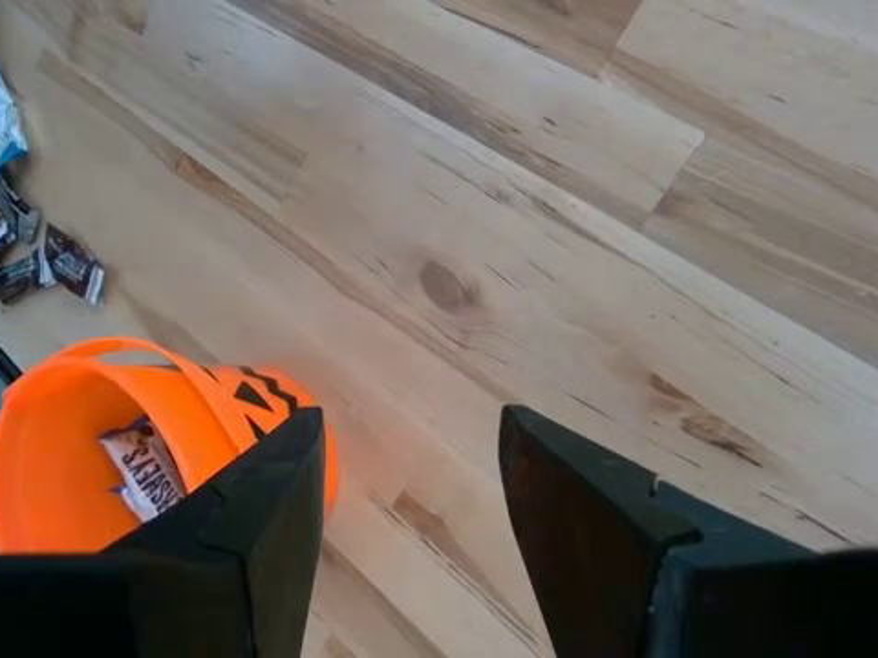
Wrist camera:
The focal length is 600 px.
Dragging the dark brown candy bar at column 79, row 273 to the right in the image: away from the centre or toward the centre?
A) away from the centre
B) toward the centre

B

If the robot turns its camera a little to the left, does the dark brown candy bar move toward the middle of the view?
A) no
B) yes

B

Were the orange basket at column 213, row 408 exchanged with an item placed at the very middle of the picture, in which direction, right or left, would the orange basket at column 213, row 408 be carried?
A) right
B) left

A

